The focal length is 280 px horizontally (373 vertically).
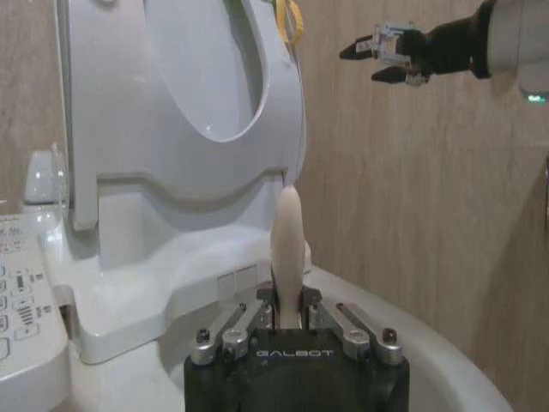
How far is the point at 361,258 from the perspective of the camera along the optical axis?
0.787m

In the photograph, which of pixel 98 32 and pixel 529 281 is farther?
pixel 529 281

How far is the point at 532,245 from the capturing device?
541mm

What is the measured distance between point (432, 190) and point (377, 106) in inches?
8.41

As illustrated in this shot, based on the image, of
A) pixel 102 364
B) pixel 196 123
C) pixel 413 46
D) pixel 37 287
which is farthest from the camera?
pixel 196 123

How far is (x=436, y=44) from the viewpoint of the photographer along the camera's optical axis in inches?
14.38

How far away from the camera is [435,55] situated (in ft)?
1.214

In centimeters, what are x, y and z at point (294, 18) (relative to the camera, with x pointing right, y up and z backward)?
(3.2, 25.9, -50.5)

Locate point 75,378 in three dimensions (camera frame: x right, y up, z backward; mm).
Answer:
(-197, -125, -267)

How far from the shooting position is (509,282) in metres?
0.569

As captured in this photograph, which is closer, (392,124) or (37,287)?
(37,287)

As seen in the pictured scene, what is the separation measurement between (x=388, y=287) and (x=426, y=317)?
0.342 ft

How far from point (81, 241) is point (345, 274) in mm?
671

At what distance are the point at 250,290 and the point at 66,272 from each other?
246 mm

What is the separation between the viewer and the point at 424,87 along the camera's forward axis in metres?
0.656

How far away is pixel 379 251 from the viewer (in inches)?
29.57

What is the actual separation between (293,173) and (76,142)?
13.97 inches

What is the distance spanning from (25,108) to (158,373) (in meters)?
0.509

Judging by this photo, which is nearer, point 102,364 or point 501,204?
point 102,364

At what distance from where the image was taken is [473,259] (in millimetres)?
609

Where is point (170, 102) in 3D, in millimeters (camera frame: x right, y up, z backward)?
(-140, 104, -363)

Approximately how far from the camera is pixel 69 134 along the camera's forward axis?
297mm

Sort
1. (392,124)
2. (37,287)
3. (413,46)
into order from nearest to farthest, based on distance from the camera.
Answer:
(37,287) < (413,46) < (392,124)
